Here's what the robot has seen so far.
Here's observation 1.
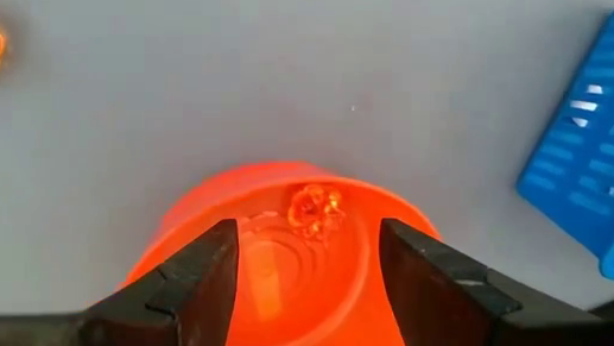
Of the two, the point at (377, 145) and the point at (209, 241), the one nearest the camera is the point at (209, 241).
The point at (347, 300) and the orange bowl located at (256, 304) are 4.0 centimeters apart.
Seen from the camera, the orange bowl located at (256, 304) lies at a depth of 16.1 centimeters.
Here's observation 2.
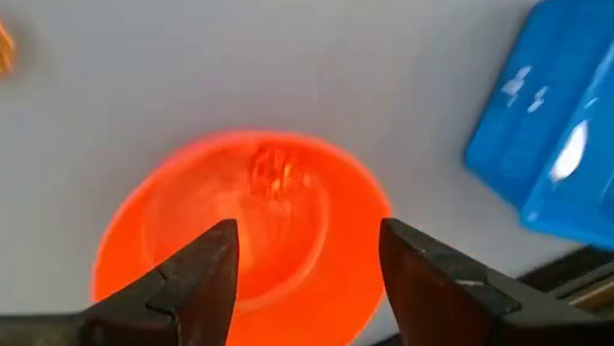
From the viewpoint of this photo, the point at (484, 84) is 20.3 centimeters away.
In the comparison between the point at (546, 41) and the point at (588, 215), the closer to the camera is the point at (546, 41).
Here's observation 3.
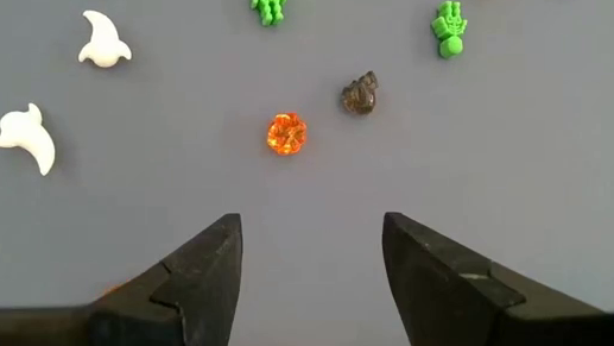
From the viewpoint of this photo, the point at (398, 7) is 25.2 centimeters away.
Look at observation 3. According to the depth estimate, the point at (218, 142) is 21.1 centimeters from the camera.
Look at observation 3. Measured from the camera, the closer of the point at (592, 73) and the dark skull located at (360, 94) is the dark skull located at (360, 94).
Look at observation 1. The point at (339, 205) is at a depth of 15.3 centimeters.
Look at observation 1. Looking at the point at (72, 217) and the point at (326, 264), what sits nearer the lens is the point at (72, 217).
